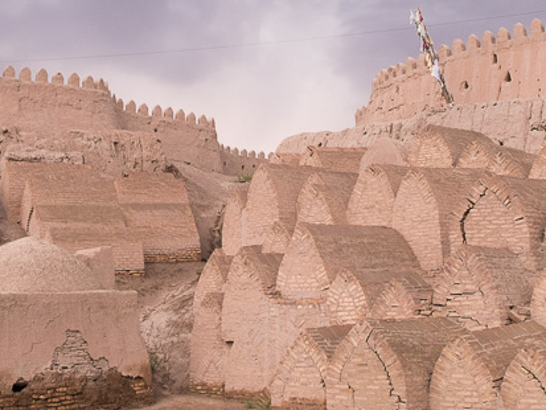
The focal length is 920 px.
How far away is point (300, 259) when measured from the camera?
13.8m

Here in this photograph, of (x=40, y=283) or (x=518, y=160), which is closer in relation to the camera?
(x=40, y=283)

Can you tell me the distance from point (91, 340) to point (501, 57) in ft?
52.7

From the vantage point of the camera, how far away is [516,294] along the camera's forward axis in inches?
465

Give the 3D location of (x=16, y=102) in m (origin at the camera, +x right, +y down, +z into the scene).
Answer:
(-7.32, -2.93, 26.18)

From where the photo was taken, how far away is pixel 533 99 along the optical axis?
77.0 feet

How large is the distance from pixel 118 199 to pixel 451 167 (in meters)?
9.21

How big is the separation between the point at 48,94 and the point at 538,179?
16.6 m

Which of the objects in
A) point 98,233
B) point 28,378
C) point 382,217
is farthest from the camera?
point 98,233

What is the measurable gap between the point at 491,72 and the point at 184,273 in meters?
10.7

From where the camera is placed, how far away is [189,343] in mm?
16555

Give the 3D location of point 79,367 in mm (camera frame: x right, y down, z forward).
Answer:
(-2710, 2271, 13022)

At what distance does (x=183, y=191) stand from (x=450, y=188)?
1019cm

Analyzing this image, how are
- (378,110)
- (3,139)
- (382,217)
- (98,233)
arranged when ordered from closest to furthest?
1. (382,217)
2. (98,233)
3. (3,139)
4. (378,110)

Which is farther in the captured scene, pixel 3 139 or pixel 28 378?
pixel 3 139

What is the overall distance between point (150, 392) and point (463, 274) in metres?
5.12

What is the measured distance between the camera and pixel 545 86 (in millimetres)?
23613

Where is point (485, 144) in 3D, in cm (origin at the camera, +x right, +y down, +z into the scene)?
(374, -106, 1603)

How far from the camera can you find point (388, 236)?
1438 centimetres

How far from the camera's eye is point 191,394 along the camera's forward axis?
15.3 m

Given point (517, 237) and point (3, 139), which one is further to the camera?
point (3, 139)

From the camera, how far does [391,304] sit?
39.8 ft

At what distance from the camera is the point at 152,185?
22886mm
